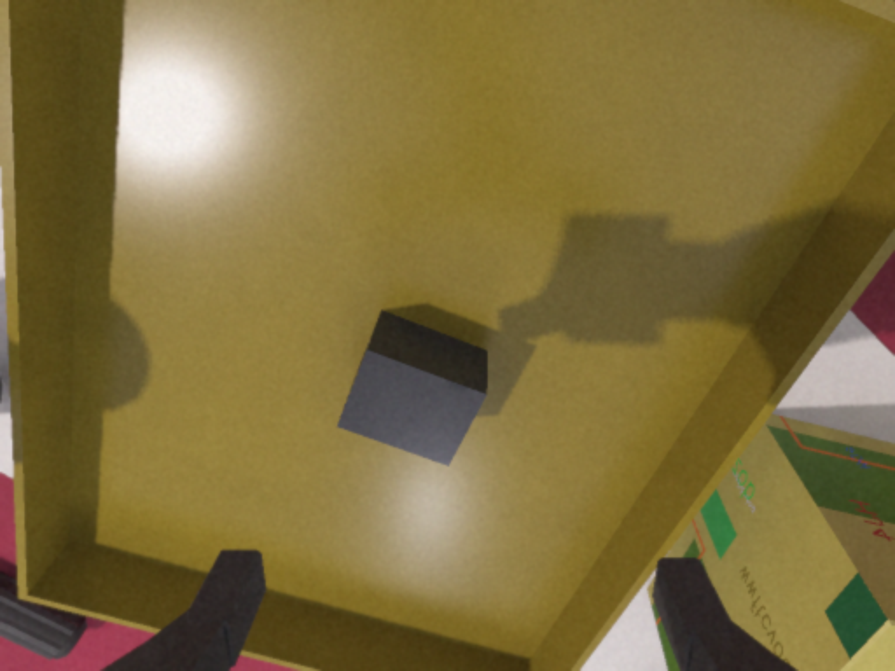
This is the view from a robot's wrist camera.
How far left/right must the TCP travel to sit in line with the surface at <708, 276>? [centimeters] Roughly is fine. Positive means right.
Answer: +8
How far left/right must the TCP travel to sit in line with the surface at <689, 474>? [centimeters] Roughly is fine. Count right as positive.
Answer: +8
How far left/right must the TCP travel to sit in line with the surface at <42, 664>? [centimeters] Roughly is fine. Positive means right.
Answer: -23
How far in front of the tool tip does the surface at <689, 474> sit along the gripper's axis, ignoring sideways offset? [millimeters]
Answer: 81
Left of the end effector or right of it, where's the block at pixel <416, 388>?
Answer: left
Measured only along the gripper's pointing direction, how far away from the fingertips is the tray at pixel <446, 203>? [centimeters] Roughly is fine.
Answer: 9
